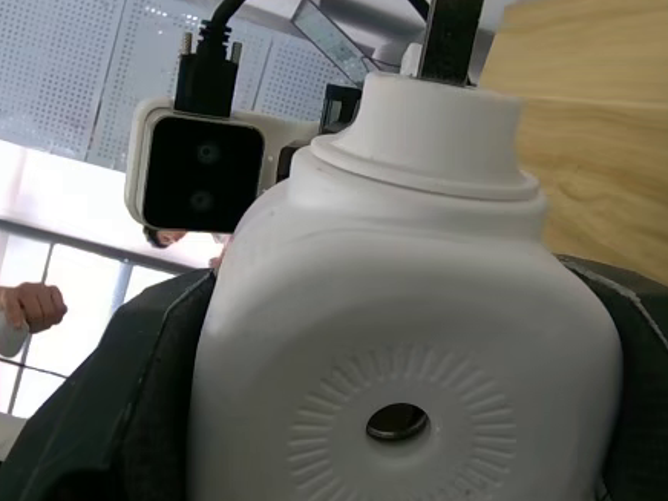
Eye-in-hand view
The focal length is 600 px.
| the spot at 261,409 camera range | 75 millimetres |
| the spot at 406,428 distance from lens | 82 millimetres |
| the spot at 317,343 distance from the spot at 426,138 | 29 millimetres |
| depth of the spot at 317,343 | 72 millimetres |
